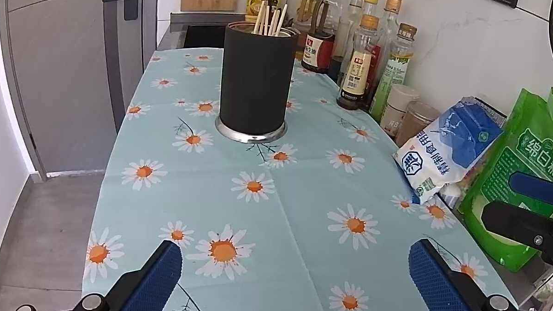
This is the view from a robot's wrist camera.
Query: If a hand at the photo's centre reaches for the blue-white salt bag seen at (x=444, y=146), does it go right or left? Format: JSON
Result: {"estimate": "right"}
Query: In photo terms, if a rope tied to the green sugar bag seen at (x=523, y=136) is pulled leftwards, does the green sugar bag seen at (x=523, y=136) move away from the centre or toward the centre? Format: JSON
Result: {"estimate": "toward the centre"}
